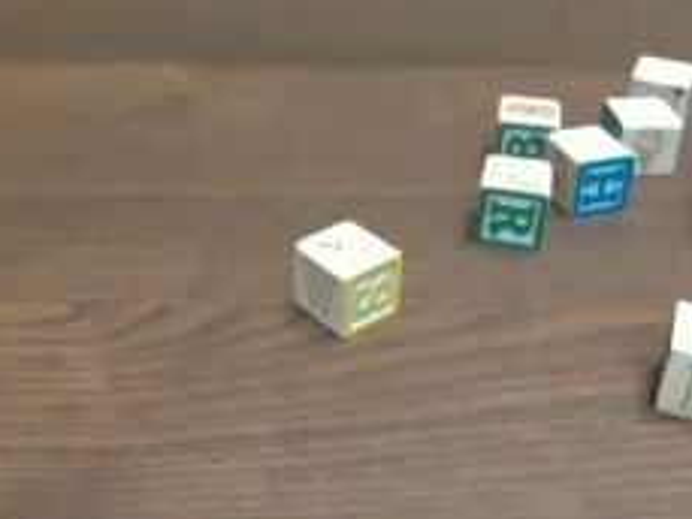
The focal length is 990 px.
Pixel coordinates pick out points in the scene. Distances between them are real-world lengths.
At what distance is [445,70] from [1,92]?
0.272 meters

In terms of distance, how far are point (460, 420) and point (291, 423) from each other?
6.0cm

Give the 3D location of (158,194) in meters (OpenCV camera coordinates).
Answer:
(-0.092, -0.032, 0.476)

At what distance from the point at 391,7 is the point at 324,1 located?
4.2cm

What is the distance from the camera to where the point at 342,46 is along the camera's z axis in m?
0.634

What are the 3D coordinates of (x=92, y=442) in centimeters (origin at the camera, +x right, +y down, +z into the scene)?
(-8.8, 6.3, 33.6)

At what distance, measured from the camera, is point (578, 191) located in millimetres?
466

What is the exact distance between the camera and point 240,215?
1.518 ft

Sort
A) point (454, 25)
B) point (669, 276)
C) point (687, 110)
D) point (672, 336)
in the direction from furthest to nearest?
1. point (454, 25)
2. point (687, 110)
3. point (669, 276)
4. point (672, 336)

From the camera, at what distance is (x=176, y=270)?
425 millimetres

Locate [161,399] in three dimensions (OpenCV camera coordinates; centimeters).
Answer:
(-6.7, 5.0, 35.5)

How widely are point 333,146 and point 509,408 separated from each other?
0.687ft

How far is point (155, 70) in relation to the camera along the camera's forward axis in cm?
59.9

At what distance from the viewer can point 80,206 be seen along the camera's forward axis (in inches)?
18.29

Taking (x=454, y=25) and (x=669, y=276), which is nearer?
(x=669, y=276)

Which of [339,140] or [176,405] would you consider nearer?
[176,405]

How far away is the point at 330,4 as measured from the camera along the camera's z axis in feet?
2.025

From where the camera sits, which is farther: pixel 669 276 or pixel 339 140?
pixel 339 140

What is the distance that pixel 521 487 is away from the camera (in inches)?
13.04

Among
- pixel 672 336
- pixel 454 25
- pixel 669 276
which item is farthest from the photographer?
pixel 454 25

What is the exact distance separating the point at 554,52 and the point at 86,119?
0.299 m

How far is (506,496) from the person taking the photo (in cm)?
32.8

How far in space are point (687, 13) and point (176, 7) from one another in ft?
1.054
